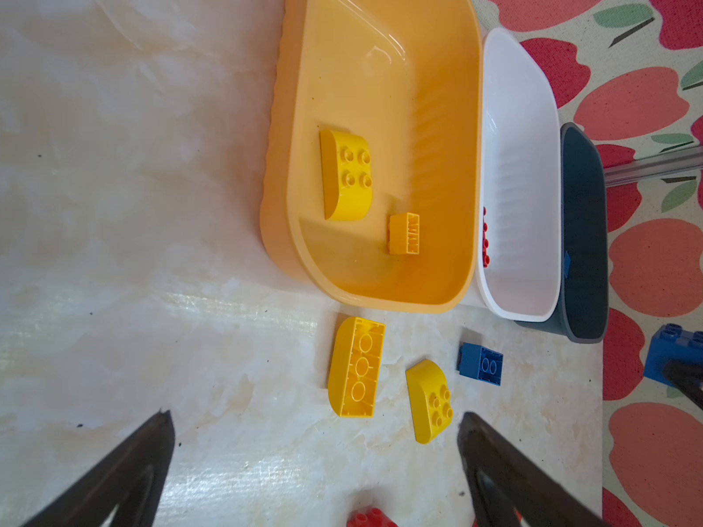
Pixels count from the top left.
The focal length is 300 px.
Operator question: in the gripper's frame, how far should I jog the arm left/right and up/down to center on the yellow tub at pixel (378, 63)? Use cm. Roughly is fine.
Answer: Shift 6cm right and 12cm up.
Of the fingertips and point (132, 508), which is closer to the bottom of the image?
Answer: Point (132, 508) is closer to the bottom edge than the fingertips.
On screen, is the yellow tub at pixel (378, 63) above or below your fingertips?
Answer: The yellow tub at pixel (378, 63) appears above the fingertips in the picture.
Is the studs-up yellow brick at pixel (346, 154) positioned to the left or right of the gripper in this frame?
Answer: Looks like right.
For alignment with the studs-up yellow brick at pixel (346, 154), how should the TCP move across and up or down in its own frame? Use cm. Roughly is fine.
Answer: It's 2cm right and 5cm up.
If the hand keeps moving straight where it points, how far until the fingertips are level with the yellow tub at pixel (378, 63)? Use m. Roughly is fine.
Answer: Roughly 0.25m.
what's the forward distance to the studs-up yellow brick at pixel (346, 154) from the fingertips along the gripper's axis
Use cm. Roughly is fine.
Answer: Approx. 16cm.
